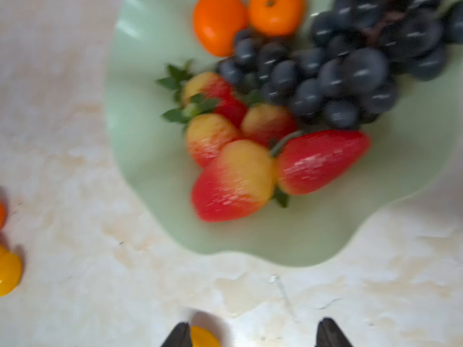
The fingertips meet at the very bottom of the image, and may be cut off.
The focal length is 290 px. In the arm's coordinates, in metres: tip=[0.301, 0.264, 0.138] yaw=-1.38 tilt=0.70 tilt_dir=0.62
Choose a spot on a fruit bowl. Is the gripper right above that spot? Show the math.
Fruit bowl: pixel (298, 243)
Going straight down, the gripper lands at: (308, 272)
Offset right in the image: about 0.005 m (as if seen from straight overhead; perspective puts the point's pixel left of the landing spot)
Offset up in the image: about 0.024 m
Image right, in the arm's axes = (cos(yaw), sin(yaw)) = (cos(-1.38), sin(-1.38)) = (0.190, -0.982)
Image up, in the arm's axes = (-sin(yaw), cos(yaw)) = (0.982, 0.190)
Move = offset right * image right + offset up * image up = 0.005 * (0.190, -0.982) + 0.024 * (0.982, 0.190) = (0.025, 0.000) m
Target = tip + move = (0.301, 0.264) + (0.025, 0.000) = (0.326, 0.264) m
Distance to move = sqrt(0.025^2 + 0.000^2) = 0.025 m
Lined up (within 0.02 m)? 0.025 >= 0.02, so no
